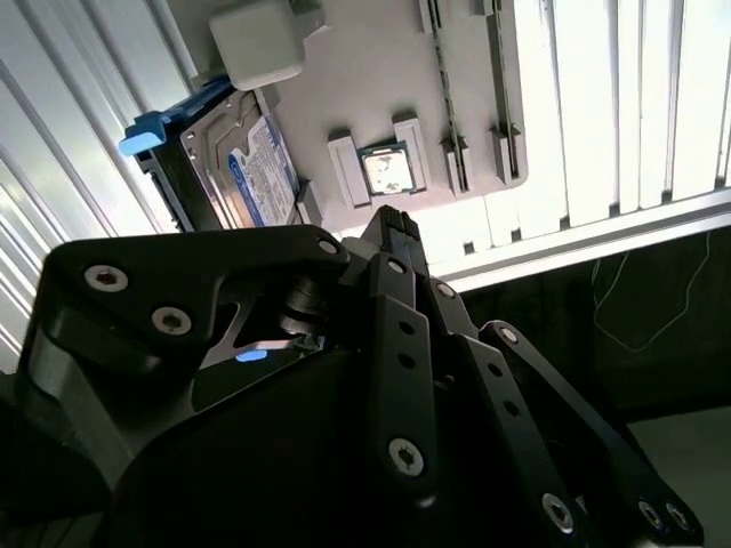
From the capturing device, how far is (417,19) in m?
0.285

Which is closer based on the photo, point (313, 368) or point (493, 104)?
point (313, 368)

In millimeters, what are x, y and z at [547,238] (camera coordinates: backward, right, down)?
(-378, 154, -28)

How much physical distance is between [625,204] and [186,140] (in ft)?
1.095

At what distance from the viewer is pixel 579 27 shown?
0.967 feet

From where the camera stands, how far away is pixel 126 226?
1.212 ft

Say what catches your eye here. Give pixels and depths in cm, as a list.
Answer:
- disk [234,171]: 21.9 cm
- plate [366,80]: 30.3 cm

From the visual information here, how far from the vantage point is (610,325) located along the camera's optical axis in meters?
1.505

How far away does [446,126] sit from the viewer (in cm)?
32.0

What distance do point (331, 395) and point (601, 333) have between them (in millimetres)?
1664

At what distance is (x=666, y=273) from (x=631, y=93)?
1.331m

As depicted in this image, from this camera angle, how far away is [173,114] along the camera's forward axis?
7.15 inches

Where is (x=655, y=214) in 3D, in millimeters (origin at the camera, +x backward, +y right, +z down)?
(-365, 238, -47)

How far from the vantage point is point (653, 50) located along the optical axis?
0.301 m

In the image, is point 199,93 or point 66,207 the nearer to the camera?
point 199,93

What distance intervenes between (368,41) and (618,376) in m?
1.704

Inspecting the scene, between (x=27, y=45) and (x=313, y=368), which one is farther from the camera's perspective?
(x=27, y=45)

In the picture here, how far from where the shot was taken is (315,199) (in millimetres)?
346
